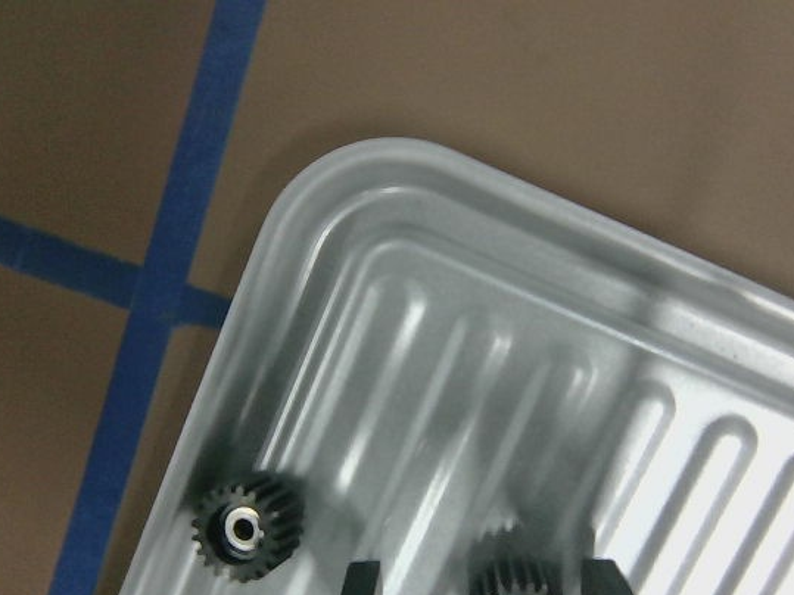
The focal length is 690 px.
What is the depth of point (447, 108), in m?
0.145
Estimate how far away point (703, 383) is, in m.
0.151
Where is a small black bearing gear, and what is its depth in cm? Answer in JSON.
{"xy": [248, 522], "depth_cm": 14.9}
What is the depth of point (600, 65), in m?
0.143
